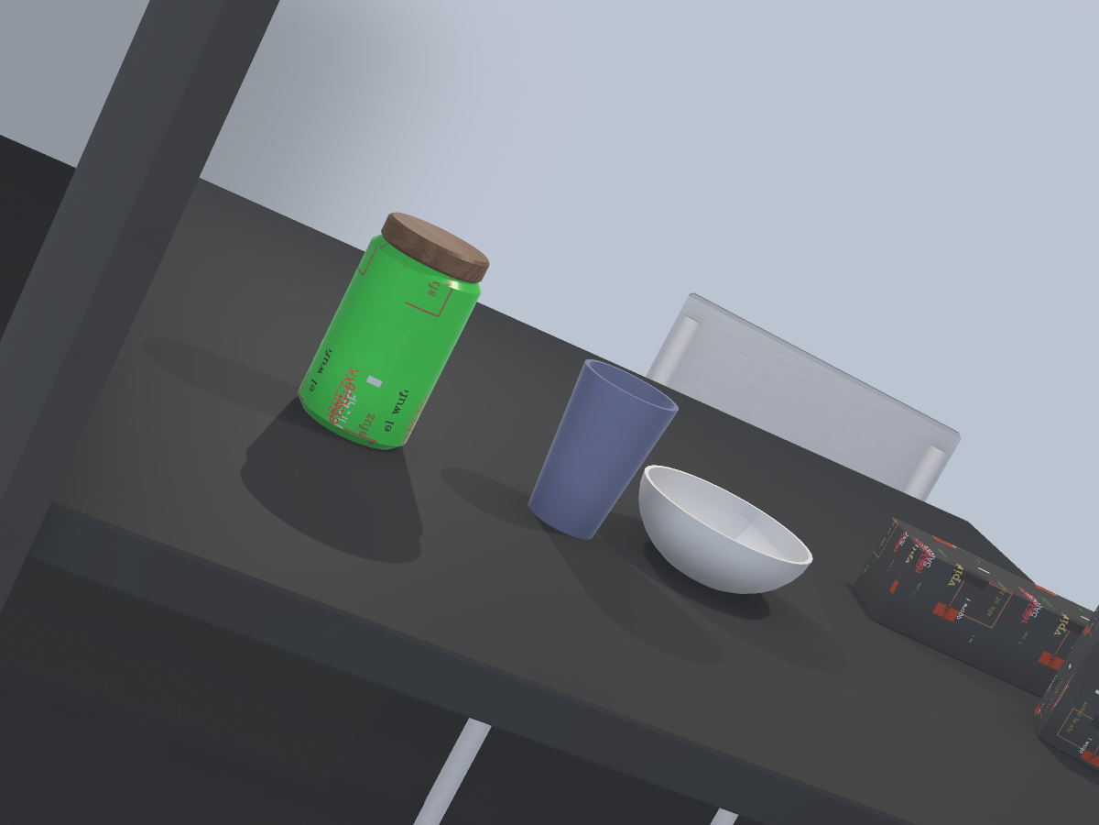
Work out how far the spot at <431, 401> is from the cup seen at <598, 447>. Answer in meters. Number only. 0.206
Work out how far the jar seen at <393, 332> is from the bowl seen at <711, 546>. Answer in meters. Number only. 0.252
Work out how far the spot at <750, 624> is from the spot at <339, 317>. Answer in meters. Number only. 0.334
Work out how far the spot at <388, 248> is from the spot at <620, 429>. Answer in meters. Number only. 0.185
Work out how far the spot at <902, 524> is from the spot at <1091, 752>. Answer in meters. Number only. 0.225
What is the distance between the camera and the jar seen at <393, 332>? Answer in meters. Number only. 1.073
